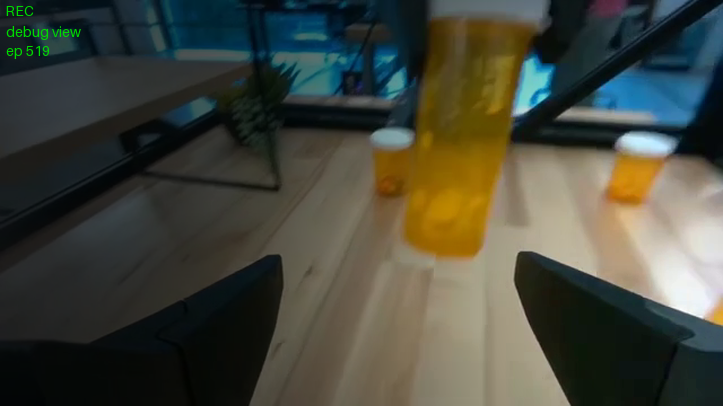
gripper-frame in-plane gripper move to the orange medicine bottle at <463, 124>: 1.3 cm right / 4.4 cm up
